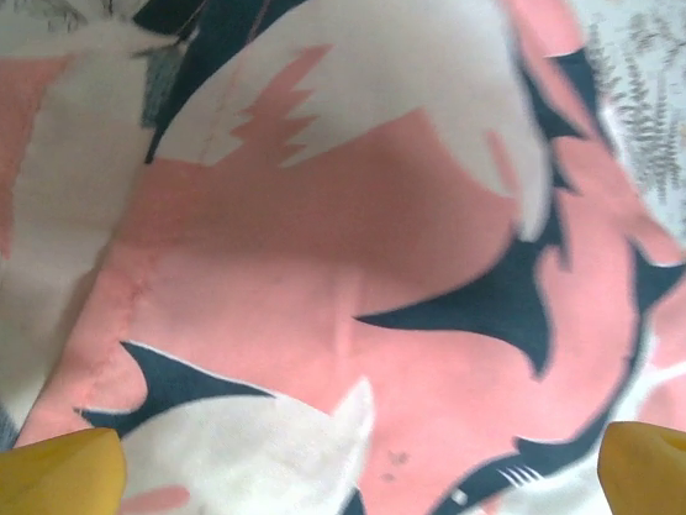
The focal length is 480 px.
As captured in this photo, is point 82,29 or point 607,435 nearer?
point 607,435

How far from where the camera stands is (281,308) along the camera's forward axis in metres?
0.14

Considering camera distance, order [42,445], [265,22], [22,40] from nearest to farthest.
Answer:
[42,445] → [22,40] → [265,22]

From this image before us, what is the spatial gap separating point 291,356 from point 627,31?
0.841 feet

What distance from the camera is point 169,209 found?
0.13 meters

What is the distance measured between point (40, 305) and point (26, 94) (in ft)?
0.16

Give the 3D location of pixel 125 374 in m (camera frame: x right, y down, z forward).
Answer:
(-0.056, 0.030, 0.122)

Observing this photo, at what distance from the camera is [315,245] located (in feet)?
0.46

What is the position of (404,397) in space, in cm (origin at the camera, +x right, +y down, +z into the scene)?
(1.9, 4.4, 14.8)

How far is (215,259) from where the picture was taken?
0.431 feet

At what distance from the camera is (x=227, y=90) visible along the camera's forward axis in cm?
13.4

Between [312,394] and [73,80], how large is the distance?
0.339 feet

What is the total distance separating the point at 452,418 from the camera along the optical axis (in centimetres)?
15.3

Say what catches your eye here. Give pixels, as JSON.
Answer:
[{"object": "pink cloth", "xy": [360, 222]}]

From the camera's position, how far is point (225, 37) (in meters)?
0.14

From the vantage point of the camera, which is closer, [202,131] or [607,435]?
[607,435]

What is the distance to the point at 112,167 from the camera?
0.12m

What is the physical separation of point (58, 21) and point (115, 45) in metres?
0.01
